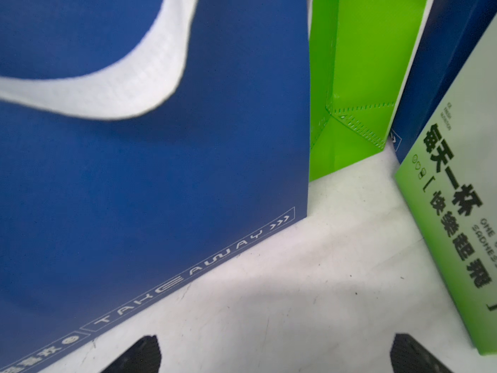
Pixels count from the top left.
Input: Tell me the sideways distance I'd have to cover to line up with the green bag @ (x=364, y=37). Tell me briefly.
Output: Best guess: 5 centimeters to the right.
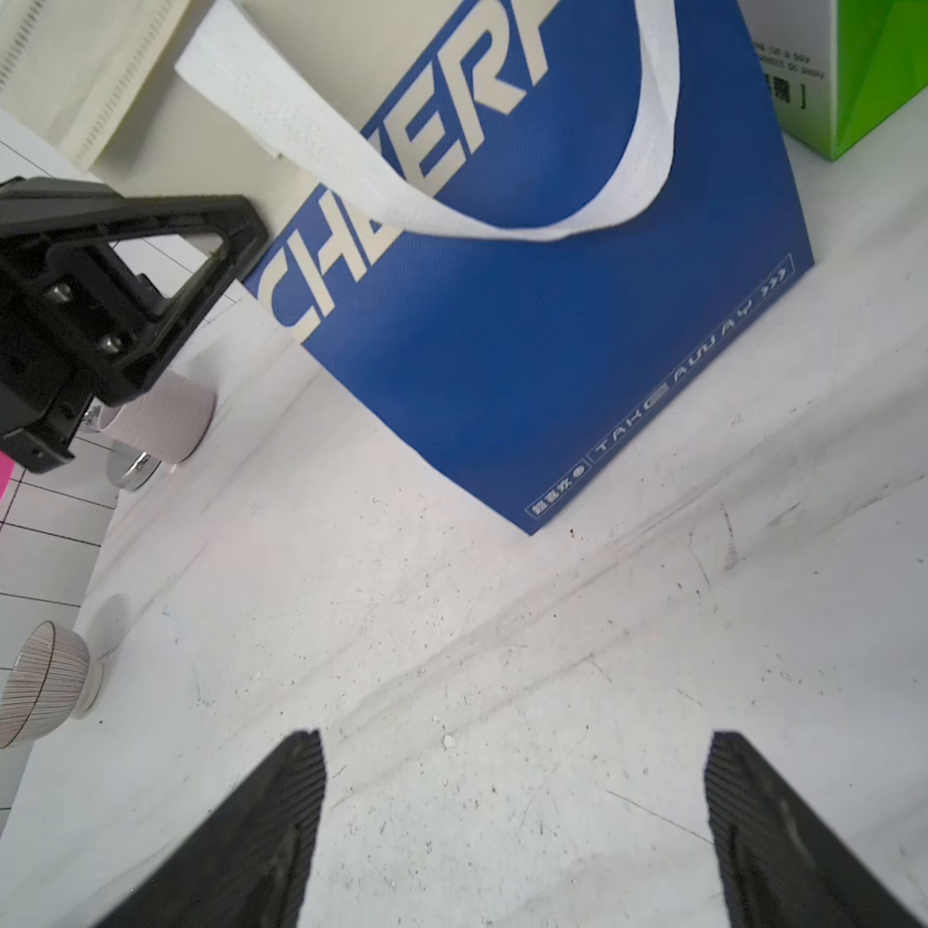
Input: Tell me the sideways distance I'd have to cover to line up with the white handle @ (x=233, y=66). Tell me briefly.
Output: Best guess: 8 centimeters to the left.
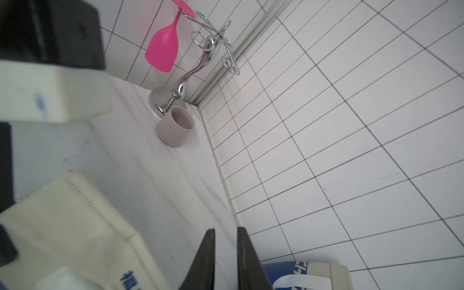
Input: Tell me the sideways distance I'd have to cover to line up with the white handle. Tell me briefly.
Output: Best guess: 16 centimeters to the right.
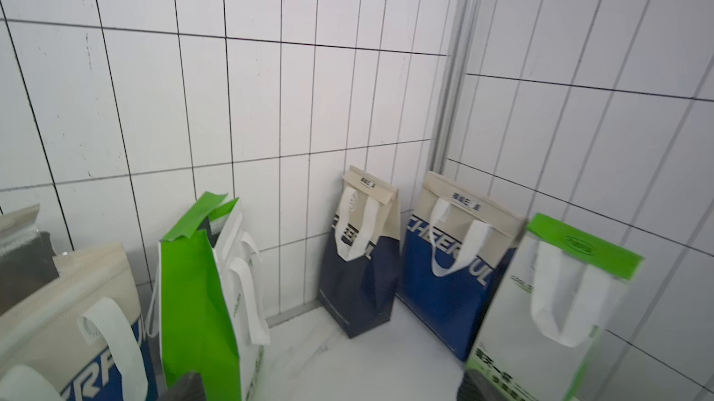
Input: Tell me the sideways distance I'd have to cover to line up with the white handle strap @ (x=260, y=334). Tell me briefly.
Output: Best guess: 7 centimeters to the left.
